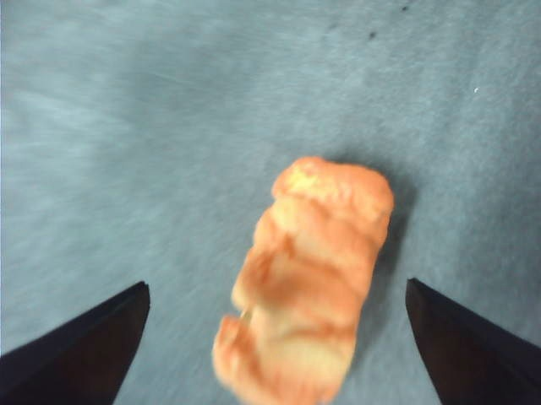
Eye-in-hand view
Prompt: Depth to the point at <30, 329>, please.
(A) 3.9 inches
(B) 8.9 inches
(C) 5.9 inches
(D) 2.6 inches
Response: (B)

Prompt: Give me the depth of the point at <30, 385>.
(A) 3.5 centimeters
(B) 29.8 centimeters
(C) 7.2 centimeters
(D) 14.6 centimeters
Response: (C)

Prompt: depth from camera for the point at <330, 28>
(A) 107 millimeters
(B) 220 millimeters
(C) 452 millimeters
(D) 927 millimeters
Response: (B)

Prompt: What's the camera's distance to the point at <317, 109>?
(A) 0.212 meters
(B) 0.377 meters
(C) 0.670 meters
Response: (A)

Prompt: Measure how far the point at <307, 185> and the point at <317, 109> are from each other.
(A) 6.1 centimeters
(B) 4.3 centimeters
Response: (A)

